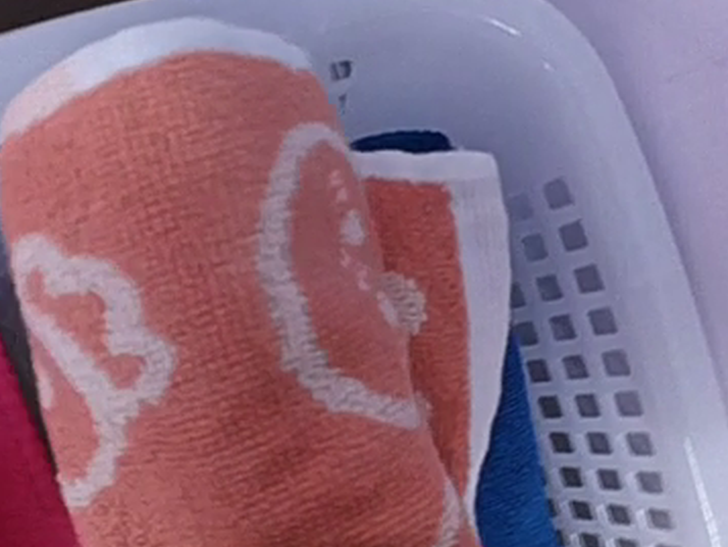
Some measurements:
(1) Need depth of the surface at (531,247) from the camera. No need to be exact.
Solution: 0.16 meters.
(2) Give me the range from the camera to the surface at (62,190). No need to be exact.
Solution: 0.09 meters.
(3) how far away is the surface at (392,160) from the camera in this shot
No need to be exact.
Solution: 0.14 meters.
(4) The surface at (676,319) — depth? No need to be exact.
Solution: 0.14 meters.
